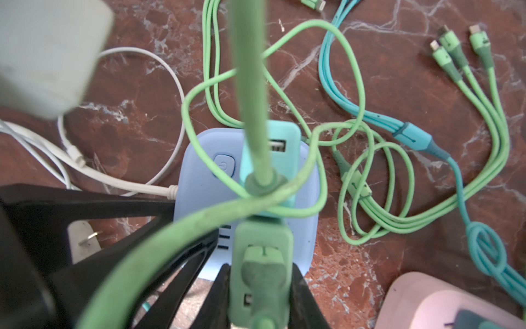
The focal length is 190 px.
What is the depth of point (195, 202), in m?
0.13
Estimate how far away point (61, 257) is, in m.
0.09
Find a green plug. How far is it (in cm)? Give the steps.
Pixel: (441, 55)
Endpoints: (431, 42), (459, 80)
Apparent size = sqrt((459 - 431)**2 + (80 - 42)**2) = 47 px
Physical size ~ 3.9 cm
Depth = focal length * physical size / apparent size = 190 * 3.9 / 47 = 15.8 cm
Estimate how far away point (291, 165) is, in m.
0.08
